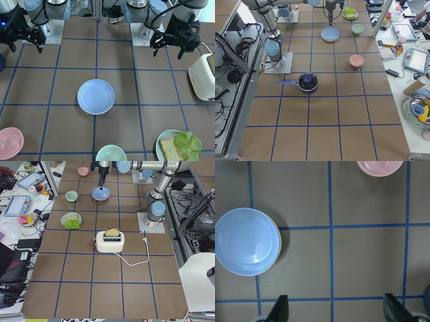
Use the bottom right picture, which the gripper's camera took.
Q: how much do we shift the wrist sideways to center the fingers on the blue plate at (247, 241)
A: Left by 25.5 cm.
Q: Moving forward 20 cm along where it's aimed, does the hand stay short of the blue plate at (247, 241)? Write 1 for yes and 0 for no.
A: 1
